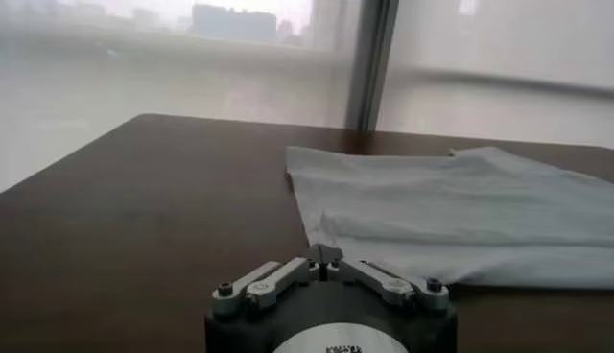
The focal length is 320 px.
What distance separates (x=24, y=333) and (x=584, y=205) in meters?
0.630

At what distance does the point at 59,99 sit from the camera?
78.9cm

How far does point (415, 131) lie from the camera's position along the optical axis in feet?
3.170

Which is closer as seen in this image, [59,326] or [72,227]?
[59,326]

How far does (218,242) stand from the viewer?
0.301m

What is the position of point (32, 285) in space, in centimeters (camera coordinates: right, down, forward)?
(-20.1, 7.8, 22.8)

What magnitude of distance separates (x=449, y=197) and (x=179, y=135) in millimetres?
445

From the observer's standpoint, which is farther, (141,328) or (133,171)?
(133,171)

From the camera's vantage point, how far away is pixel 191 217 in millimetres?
331

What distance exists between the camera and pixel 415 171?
0.492 meters

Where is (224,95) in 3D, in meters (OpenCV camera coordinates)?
(-0.231, -0.224, 0.860)

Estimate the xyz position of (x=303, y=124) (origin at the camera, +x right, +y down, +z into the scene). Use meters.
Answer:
(-0.014, -0.156, 0.921)

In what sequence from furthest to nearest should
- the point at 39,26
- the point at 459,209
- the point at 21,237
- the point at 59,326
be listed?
1. the point at 39,26
2. the point at 459,209
3. the point at 21,237
4. the point at 59,326

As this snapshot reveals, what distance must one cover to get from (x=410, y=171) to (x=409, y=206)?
112mm

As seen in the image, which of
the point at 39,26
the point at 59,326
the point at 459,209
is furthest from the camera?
the point at 39,26

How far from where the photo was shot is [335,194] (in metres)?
0.404

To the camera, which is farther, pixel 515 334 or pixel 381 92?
pixel 381 92

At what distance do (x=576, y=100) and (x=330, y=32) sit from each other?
2.652 feet

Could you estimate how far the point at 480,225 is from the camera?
0.370m

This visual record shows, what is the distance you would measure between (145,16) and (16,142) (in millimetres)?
469

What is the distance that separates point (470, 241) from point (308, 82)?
66.2 centimetres

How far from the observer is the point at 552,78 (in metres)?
0.951

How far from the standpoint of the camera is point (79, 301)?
0.220 m
